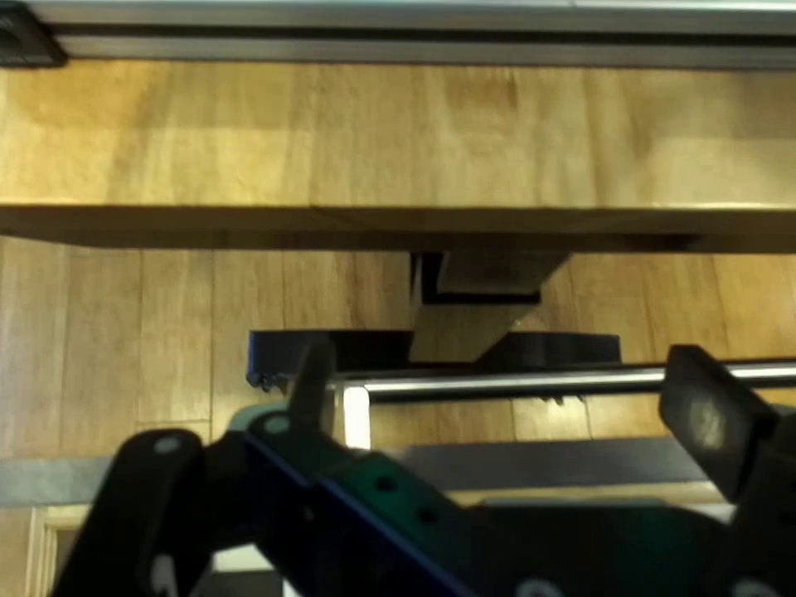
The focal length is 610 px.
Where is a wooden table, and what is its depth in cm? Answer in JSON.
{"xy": [344, 142], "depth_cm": 26.3}
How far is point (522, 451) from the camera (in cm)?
26.3
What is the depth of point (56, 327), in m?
1.193
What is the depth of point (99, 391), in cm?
116.1
